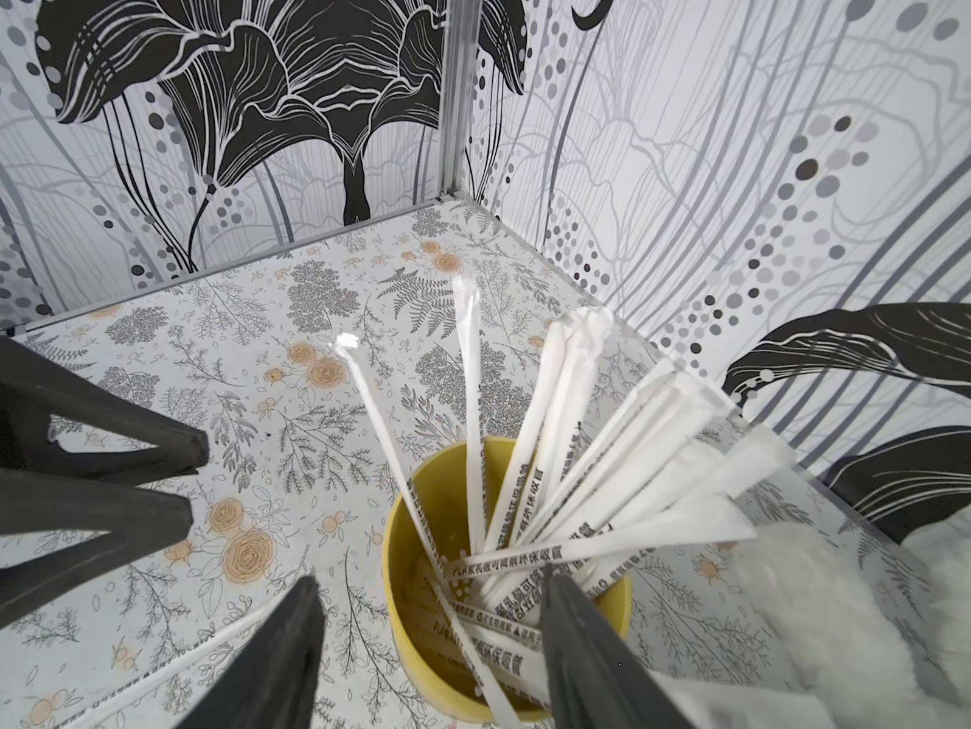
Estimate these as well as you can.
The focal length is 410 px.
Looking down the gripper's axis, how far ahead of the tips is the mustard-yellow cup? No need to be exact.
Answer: 3 centimeters along the approach axis.
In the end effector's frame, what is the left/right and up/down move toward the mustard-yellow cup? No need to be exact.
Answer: Approximately 0 centimeters right and 9 centimeters down.
